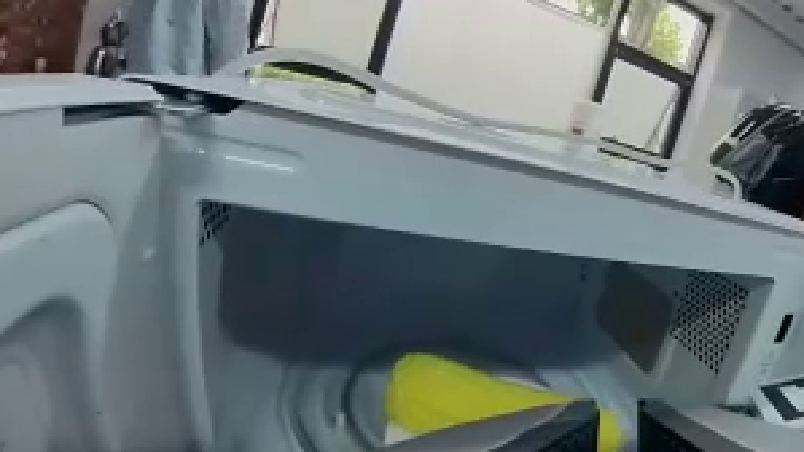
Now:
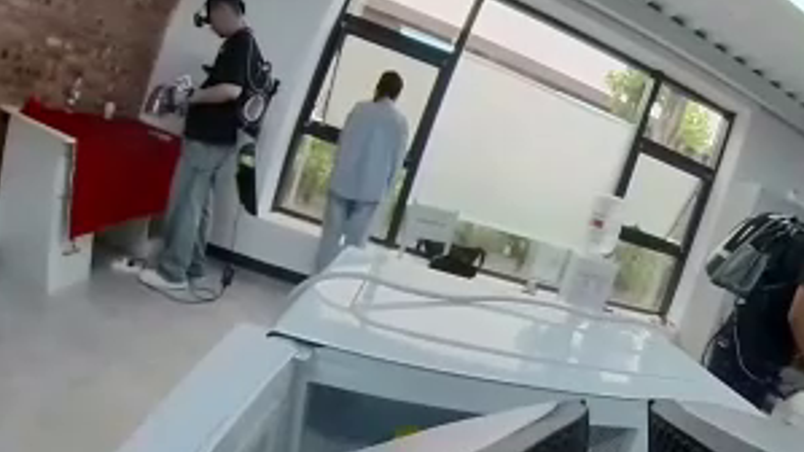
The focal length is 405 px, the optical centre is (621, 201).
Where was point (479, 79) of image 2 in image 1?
out of view
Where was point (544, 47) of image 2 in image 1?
out of view
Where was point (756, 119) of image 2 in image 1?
[736, 22]
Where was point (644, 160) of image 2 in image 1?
[619, 65]
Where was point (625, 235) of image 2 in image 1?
[604, 146]
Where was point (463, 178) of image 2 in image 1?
[429, 91]
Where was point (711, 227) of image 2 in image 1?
[691, 134]
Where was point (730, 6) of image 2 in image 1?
out of view
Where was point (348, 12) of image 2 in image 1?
out of view
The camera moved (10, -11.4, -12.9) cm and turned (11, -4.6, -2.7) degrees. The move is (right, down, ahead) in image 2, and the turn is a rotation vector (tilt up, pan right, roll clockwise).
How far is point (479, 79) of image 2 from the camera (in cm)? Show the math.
In image 1: out of view, so can't triangulate
Estimated depth ≈ 305.4 cm
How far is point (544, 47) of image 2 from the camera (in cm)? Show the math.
In image 1: out of view, so can't triangulate
Estimated depth ≈ 322.4 cm
